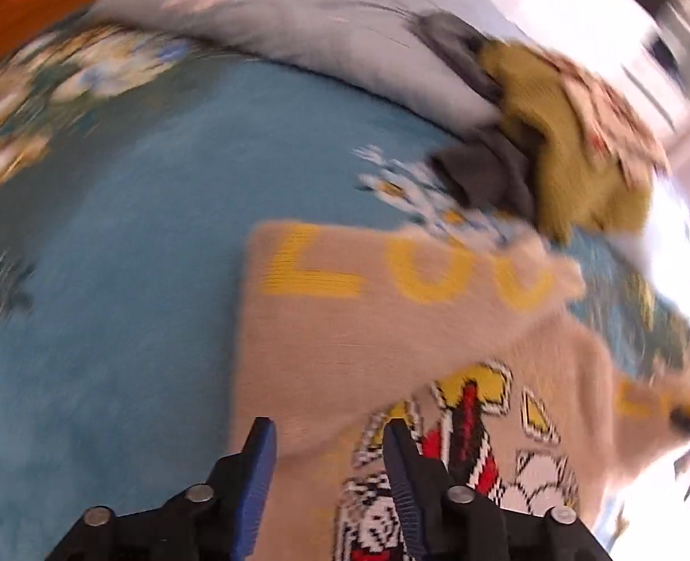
Do you think point (81,154) or point (457,548) is closer to the camera?

Point (457,548).

At what distance from the camera does the blue flowered bedspread at (107,331) appear? No need to be exact.

0.20 metres.

